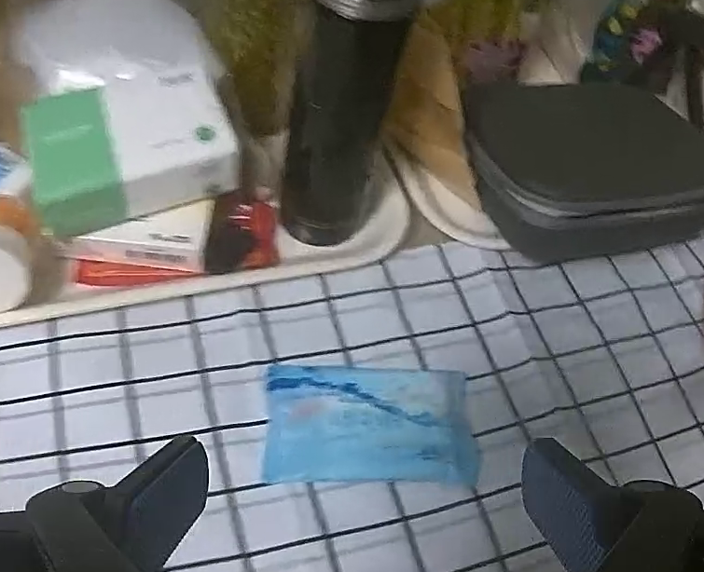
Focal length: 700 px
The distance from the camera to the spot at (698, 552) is 0.081 m.
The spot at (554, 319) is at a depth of 0.480 m.
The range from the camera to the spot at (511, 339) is 0.465 m.
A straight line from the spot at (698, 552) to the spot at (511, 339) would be 0.388 m long.
